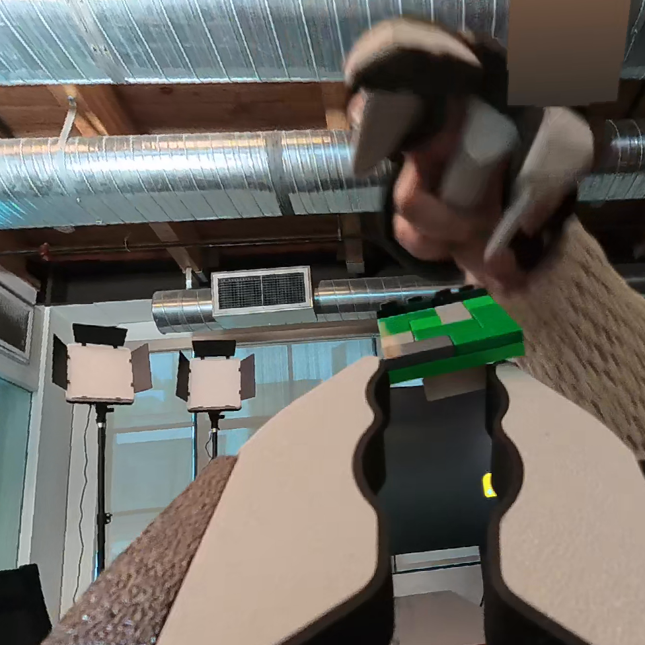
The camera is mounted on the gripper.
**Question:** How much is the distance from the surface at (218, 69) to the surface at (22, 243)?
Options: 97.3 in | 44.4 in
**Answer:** 97.3 in

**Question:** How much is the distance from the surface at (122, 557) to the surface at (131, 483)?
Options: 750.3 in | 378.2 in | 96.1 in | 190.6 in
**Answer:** 190.6 in

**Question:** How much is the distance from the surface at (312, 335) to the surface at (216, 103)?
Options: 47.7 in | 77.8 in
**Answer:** 77.8 in

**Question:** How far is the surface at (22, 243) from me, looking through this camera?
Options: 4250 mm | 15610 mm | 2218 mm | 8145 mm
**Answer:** 4250 mm

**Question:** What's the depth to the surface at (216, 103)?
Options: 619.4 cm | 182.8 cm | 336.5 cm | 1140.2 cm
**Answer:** 336.5 cm

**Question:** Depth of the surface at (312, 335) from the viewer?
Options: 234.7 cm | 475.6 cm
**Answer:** 475.6 cm

